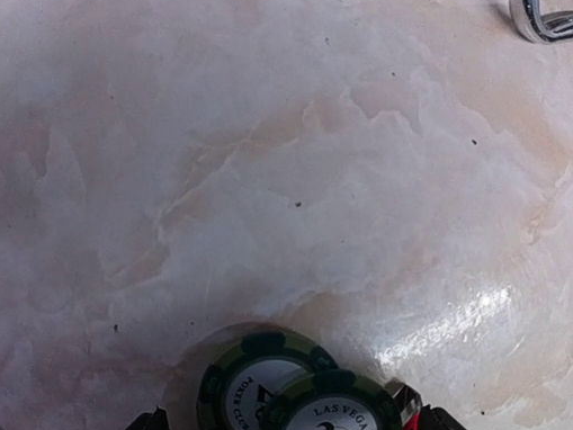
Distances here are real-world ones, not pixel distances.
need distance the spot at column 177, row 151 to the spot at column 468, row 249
Around 9.1 centimetres.
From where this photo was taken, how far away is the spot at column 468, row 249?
The camera is 11.5 centimetres from the spot at column 468, row 249.
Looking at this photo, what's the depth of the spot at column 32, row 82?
The spot at column 32, row 82 sits about 9.8 centimetres away.
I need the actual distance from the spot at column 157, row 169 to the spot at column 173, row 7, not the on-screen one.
Best guess: 5.1 centimetres.
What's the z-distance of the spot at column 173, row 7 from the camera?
It's roughly 10.6 centimetres from the lens.
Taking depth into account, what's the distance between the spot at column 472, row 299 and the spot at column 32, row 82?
About 15.1 centimetres apart.
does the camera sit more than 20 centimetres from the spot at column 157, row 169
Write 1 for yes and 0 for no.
0
